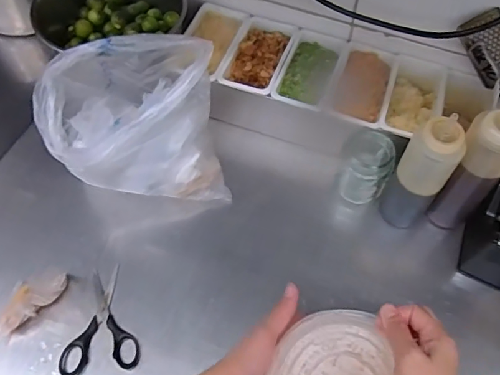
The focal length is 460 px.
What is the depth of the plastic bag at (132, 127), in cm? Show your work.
Edges: (33, 116), (209, 116)
True size: about 21.1 cm
Apparent size = 209 - 33 = 176 px
Depth = focal length * true size / apparent size = 460 * 21.1 / 176 = 55.1 cm
